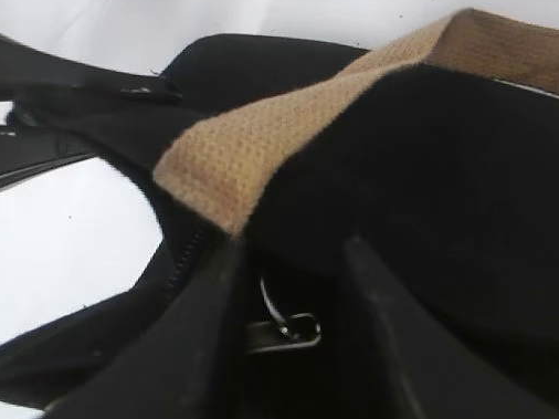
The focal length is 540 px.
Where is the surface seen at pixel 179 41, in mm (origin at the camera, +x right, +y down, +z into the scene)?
(-57, -96, 308)

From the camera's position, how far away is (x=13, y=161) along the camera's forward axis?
0.166 metres

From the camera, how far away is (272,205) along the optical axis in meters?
0.117

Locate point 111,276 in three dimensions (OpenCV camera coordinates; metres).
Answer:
(-0.100, 0.040, 0.332)

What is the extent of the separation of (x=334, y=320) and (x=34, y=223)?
0.282 meters

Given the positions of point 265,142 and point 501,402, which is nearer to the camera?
point 501,402

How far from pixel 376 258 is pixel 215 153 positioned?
1.58 inches

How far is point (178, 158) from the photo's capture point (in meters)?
0.116

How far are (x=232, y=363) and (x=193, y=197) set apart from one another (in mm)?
34

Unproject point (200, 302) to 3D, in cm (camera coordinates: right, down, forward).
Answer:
(-1.3, 1.6, 9.4)

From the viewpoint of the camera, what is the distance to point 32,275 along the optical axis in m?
0.353

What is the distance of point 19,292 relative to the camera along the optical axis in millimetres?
358

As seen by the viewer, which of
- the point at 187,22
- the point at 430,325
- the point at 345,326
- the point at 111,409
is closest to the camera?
the point at 111,409

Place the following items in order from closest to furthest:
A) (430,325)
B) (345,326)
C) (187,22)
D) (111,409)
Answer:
(111,409) → (430,325) → (345,326) → (187,22)

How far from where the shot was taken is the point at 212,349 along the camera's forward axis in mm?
82

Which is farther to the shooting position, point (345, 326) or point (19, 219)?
point (19, 219)

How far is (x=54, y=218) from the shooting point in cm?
34.2

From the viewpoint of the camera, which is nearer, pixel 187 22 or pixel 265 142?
pixel 265 142

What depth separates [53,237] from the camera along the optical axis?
0.344 m

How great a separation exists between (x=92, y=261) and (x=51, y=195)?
49 millimetres

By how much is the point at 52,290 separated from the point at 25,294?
21mm

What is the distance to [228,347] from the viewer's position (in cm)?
9.7

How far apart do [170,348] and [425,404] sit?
0.037m
